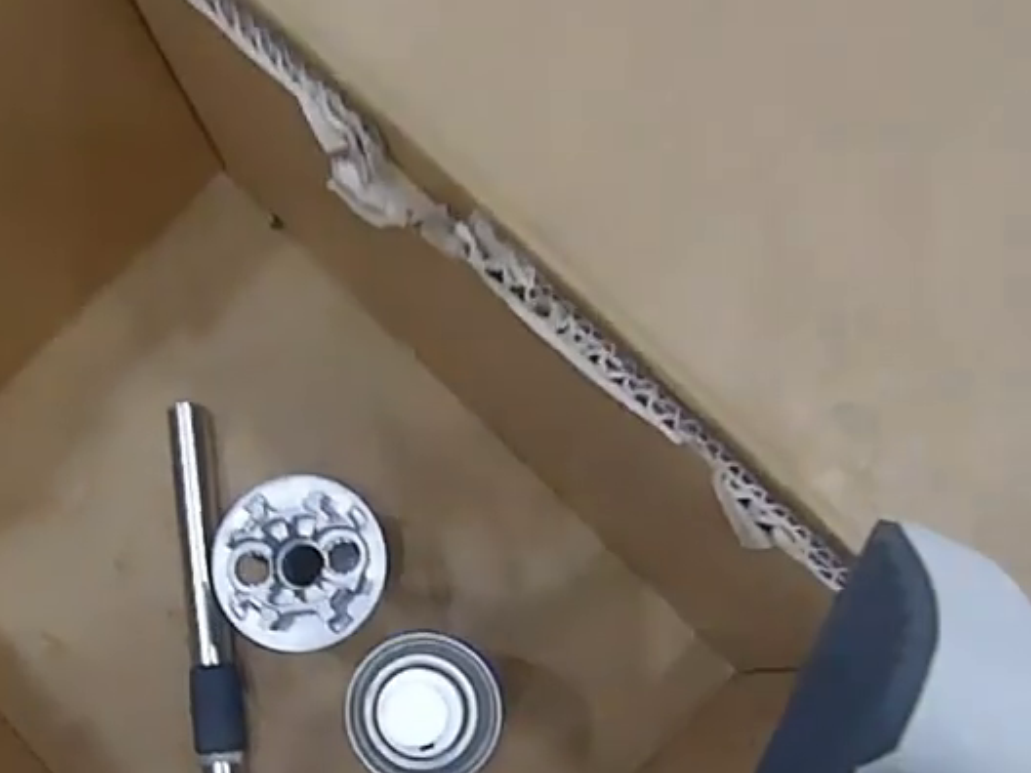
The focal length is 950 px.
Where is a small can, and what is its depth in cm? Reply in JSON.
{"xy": [418, 699], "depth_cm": 34.4}
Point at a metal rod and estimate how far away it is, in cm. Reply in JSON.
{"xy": [219, 734], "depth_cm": 34.7}
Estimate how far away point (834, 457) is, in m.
0.199
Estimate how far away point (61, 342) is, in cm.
39.2
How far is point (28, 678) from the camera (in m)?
0.373
